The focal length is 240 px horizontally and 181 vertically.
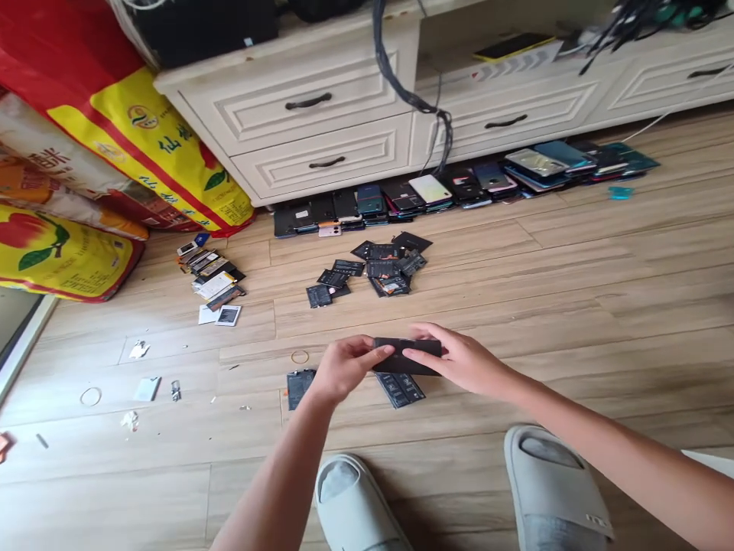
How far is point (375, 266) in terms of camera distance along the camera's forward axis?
2.125 feet

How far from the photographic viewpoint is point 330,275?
2.190ft

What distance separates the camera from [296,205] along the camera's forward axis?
31.69 inches

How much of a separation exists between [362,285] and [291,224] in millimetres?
360

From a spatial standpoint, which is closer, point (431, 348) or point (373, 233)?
point (431, 348)

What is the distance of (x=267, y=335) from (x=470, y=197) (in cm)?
77.5

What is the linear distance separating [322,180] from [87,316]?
0.992 m

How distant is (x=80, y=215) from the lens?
66.2cm

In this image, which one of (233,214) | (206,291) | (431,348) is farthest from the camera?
(233,214)

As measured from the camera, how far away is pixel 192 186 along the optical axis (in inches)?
23.30

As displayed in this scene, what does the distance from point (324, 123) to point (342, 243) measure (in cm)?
40.4

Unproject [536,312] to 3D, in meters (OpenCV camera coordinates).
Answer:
(0.379, 0.109, 0.607)

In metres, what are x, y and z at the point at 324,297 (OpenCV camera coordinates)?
(-0.119, 0.079, 0.642)

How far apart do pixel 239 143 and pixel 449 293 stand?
740mm

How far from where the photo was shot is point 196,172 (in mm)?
575

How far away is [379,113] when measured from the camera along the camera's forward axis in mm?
596

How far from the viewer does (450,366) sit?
0.326 meters

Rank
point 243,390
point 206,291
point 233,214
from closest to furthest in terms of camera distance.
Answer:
point 243,390 < point 206,291 < point 233,214

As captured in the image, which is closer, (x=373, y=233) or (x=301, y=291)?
(x=301, y=291)

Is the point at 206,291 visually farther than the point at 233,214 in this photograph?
No

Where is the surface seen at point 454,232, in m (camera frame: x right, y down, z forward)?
(0.247, -0.165, 0.737)

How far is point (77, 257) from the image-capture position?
0.582 meters

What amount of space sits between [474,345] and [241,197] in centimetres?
82.8
